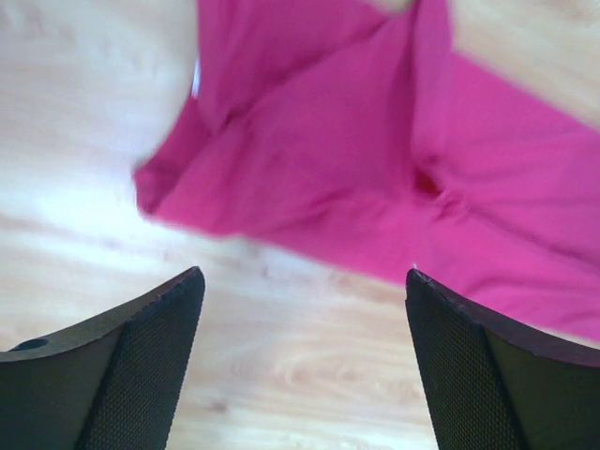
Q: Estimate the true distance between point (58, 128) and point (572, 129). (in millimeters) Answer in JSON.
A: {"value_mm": 400}
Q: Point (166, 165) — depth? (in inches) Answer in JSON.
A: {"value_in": 9.7}
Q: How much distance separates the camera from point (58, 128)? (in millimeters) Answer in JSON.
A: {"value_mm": 226}
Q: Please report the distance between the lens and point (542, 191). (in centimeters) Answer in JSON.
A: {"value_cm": 33.4}
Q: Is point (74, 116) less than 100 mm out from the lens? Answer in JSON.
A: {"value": false}
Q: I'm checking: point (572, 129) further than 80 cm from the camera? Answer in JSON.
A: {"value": false}
